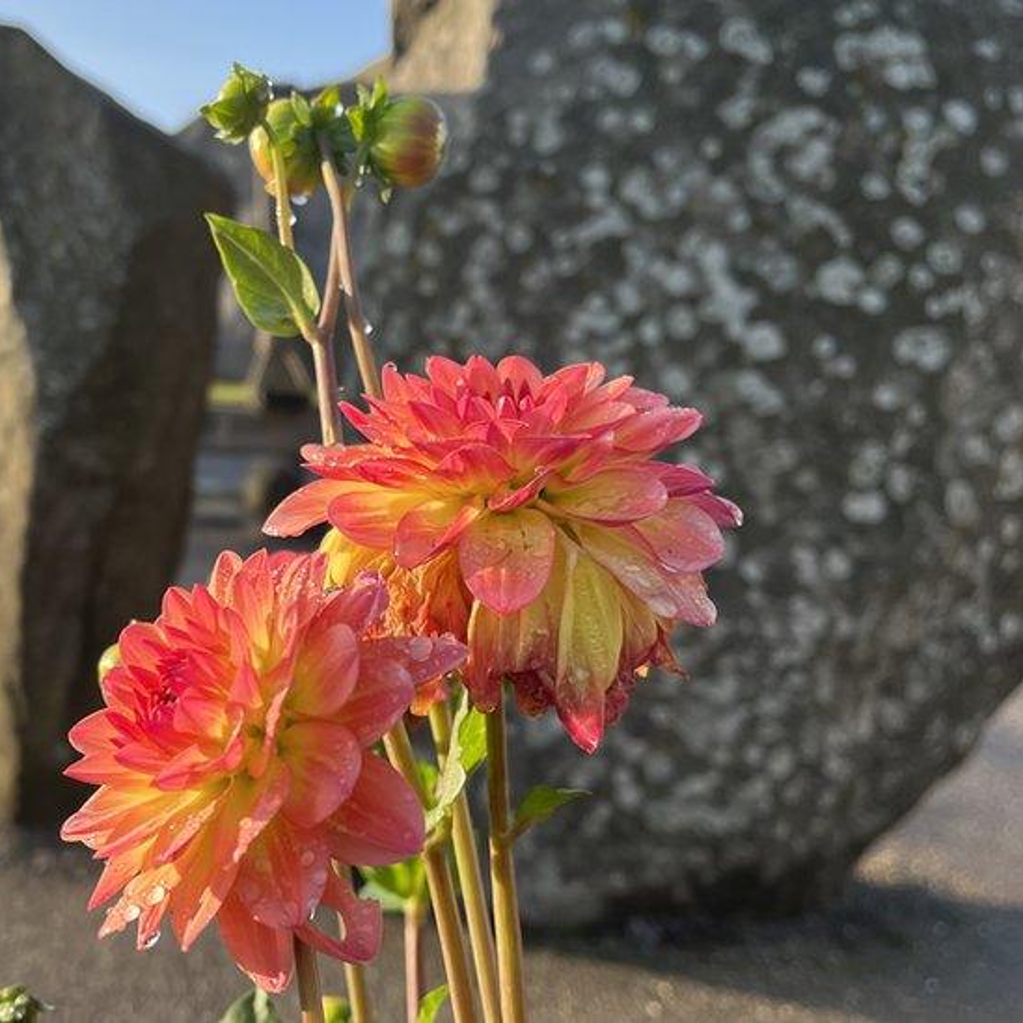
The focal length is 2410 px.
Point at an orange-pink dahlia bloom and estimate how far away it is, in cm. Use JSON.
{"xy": [526, 524], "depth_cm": 51.4}
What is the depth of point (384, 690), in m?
0.486
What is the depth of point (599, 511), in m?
0.515
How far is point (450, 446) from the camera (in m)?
0.512
